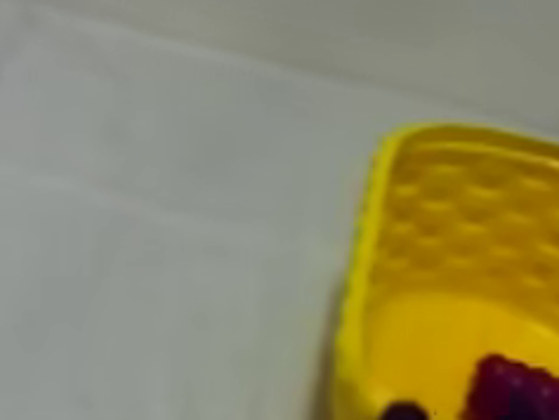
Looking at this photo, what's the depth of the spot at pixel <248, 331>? 0.449 meters
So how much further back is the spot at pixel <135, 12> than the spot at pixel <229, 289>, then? 0.190 meters
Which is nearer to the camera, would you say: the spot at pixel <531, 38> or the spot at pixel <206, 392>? The spot at pixel <206, 392>
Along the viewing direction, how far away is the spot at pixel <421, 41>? 0.640 meters
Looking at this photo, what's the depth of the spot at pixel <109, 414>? 0.396 meters
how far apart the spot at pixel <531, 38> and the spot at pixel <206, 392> 0.364 meters
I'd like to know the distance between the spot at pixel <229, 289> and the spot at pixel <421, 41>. 0.265 meters
